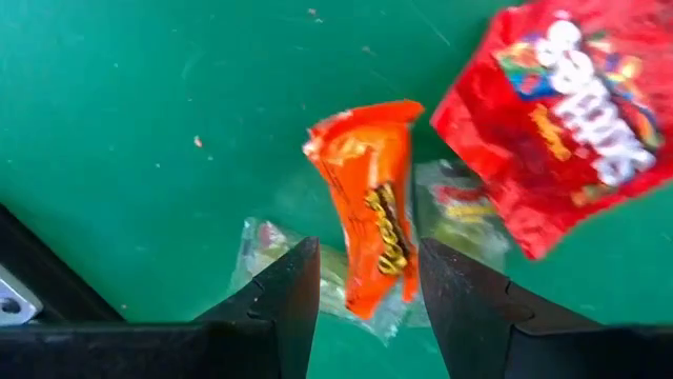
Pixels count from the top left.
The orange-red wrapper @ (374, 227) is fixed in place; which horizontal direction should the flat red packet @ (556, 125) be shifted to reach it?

Left

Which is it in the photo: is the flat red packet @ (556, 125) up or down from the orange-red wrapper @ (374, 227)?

Up

